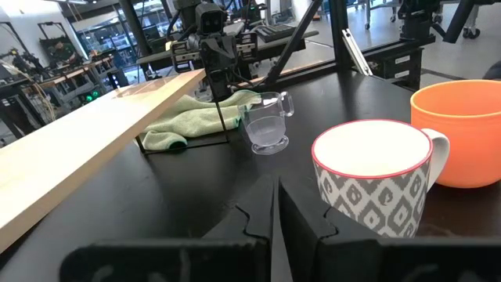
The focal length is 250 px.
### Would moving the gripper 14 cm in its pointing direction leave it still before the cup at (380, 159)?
no

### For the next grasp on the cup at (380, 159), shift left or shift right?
right

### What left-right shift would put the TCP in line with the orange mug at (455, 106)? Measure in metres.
0.214 m to the right

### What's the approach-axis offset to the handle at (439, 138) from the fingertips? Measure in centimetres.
9.3 cm

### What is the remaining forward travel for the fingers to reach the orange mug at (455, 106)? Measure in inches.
7.1 in

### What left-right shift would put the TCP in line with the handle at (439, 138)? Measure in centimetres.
13.8 cm to the right

